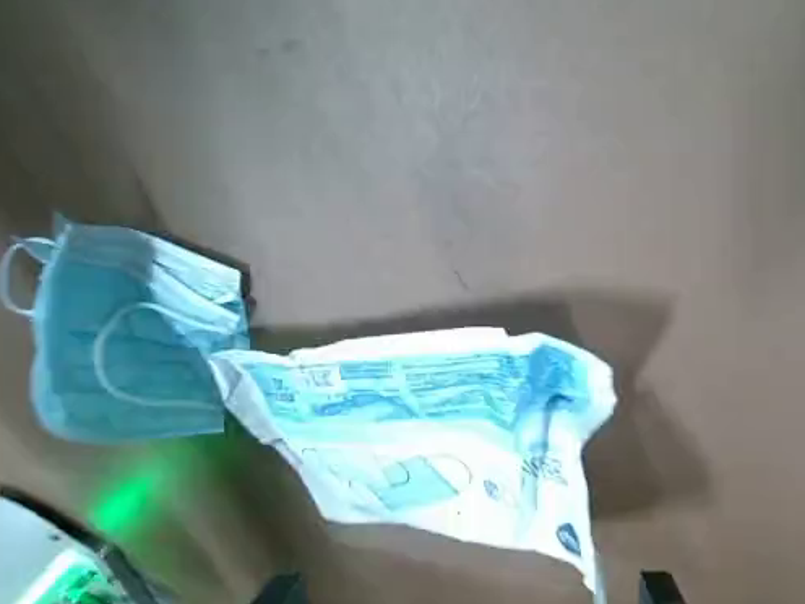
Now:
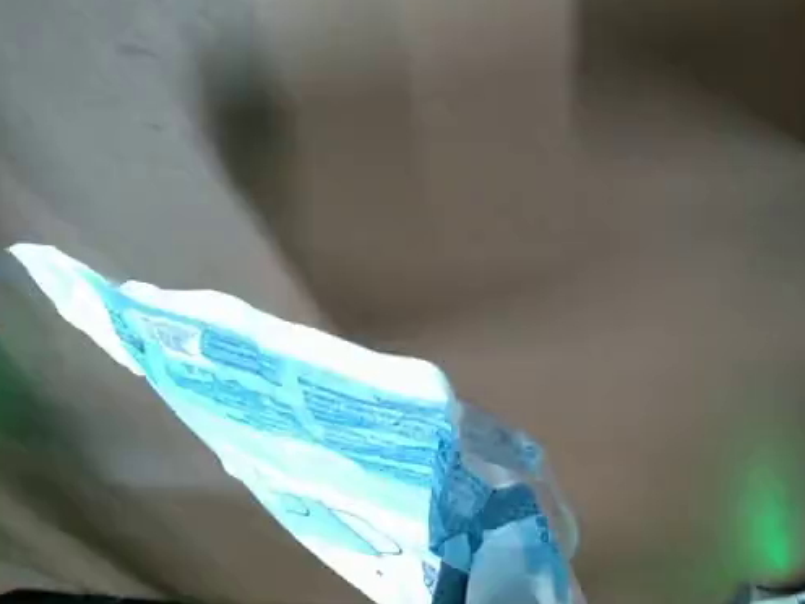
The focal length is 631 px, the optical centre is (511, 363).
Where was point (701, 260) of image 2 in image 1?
out of view
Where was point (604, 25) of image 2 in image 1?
out of view
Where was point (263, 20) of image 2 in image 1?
out of view
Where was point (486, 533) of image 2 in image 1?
moved
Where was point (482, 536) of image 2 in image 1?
moved
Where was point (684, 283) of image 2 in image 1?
out of view
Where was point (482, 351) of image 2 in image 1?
out of view
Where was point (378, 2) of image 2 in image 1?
out of view
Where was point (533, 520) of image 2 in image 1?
moved
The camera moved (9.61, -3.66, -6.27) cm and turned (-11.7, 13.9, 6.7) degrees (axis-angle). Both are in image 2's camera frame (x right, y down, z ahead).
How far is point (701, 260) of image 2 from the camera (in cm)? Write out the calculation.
Same point in image 1: out of view, so can't triangulate
Estimated depth ≈ 25.5 cm
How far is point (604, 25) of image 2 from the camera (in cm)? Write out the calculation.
Same point in image 1: out of view, so can't triangulate
Estimated depth ≈ 18.7 cm
